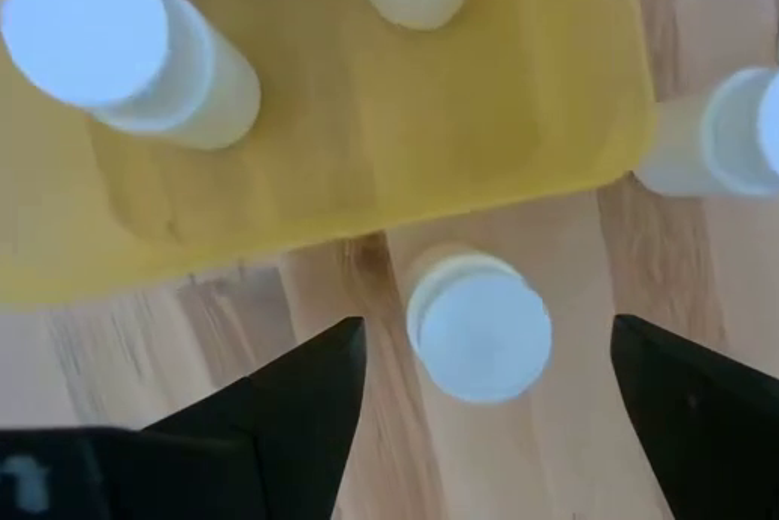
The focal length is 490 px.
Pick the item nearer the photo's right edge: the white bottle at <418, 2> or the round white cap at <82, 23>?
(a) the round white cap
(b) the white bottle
(b)
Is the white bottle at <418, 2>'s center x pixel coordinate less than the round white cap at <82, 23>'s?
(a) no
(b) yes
(a)
